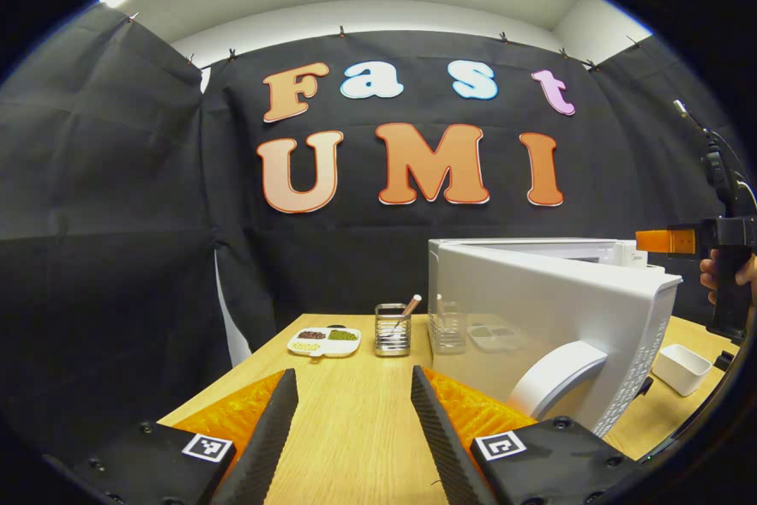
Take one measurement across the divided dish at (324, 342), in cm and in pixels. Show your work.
Physical size ≈ 16.8 cm
Edge pixels: (289, 342), (360, 342)
Size in pixels = 360 - 289 = 71 px
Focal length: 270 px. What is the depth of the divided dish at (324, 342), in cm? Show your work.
Depth = focal length × physical size / size in pixels = 270 × 16.8 / 71 = 63.9 cm
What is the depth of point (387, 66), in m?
0.84
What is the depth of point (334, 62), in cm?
86.7
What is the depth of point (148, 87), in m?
0.59
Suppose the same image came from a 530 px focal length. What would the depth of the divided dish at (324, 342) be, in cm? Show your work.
Depth = focal length × physical size / size in pixels = 530 × 16.8 / 71 = 125.4 cm
